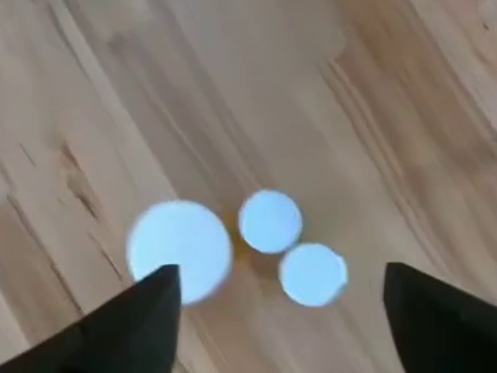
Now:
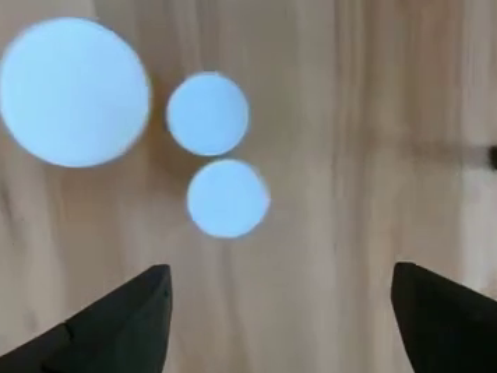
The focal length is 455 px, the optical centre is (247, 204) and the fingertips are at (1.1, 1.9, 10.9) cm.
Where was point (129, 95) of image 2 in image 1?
[210, 235]
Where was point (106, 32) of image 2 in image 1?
[184, 203]
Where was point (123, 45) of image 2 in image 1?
[197, 206]
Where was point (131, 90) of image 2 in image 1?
[211, 231]
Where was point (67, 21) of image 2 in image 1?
[158, 207]
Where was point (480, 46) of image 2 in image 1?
[465, 55]
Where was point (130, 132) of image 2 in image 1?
[223, 260]
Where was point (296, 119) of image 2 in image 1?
[349, 191]
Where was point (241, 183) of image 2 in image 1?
[315, 258]
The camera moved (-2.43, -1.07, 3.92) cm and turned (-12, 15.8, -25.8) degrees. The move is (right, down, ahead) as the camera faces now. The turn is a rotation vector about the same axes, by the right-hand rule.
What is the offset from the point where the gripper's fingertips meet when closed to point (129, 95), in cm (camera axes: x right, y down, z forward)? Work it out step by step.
In image 1: (210, 235)
Lens distortion: small
With the camera's turn undone = (210, 235) rotated by (12, -15.8, 25.8) degrees = (91, 90)
Shift in x = 91 − 129 = -38 px
Pixels from centre = 91 − 247 = -156 px
Depth = (focal length × move right − pixels from centre × move ahead) / shift = (455 × (-2.43) − (-156) × 3.92) / (-38) = (-1105.65 − (-611.52)) / (-38) = -494.13 / (-38) = 13.0 cm
Right of the camera = (x − centre x) × depth / focal length = (129 − 247) × 13.0 / 455 = -3.4 cm
Down from the camera = (y − centre y) × depth / focal length = (95 − 204) × 13.0 / 455 = -3.1 cm
From the fingertips = (right, down, depth) − fingertips = (-3.4, -3.1, 13.0) − (1.1, 1.9, 10.9) = (-4.5, -5.0, 2.1) cm
Between the fingers? no
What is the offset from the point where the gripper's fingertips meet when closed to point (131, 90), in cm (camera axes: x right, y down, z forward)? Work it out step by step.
In image 1: (211, 231)
Lens distortion: small
With the camera's turn undone = (211, 231) rotated by (12, -15.8, 25.8) degrees = (94, 87)
Shift in x = 94 − 131 = -37 px
Pixels from centre = 94 − 247 = -153 px
Depth = (focal length × move right − pixels from centre × move ahead) / shift = (455 × (-2.43) − (-153) × 3.92) / (-37) = (-1105.65 − (-599.76)) / (-37) = -505.89 / (-37) = 13.7 cm
Right of the camera = (x − centre x) × depth / focal length = (131 − 247) × 13.7 / 455 = -3.5 cm
Down from the camera = (y − centre y) × depth / focal length = (90 − 204) × 13.7 / 455 = -3.4 cm
From the fingertips = (right, down, depth) − fingertips = (-3.5, -3.4, 13.7) − (1.1, 1.9, 10.9) = (-4.6, -5.3, 2.8) cm
Between the fingers? no
